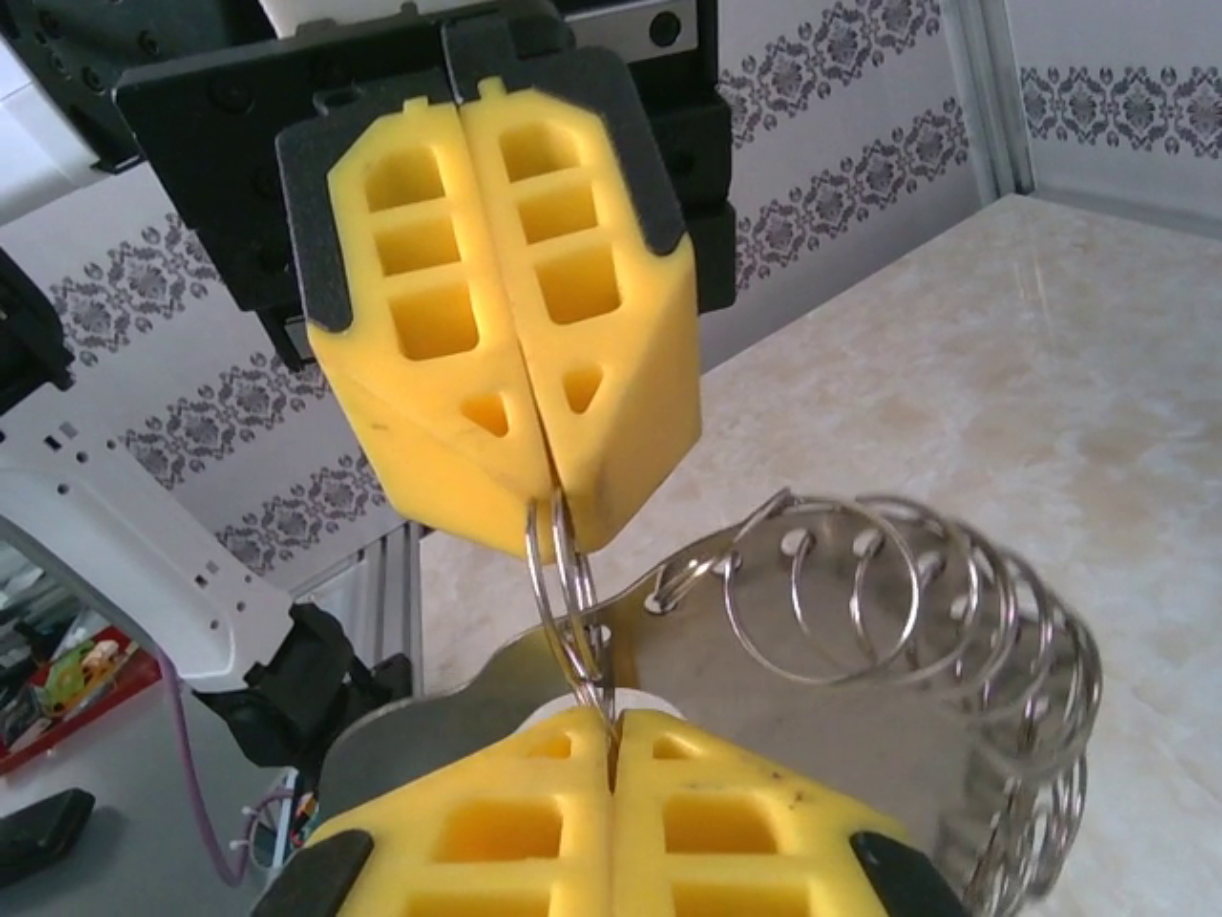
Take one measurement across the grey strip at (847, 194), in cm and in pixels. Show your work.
Physical span: about 6.3 cm
Opposite edges: (833, 169), (862, 220)
Apparent span = sqrt((862 - 833)^2 + (220 - 169)^2) = 59 px
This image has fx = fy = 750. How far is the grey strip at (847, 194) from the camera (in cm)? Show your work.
Distance from the camera = focal length * physical span / apparent span = 750 * 6.3 / 59 = 80.1 cm
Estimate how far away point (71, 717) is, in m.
0.823
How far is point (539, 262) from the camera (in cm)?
9.6
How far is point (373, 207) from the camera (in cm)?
10.2
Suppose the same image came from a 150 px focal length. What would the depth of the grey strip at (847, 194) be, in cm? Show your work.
Distance from the camera = focal length * physical span / apparent span = 150 * 6.3 / 59 = 16.0 cm
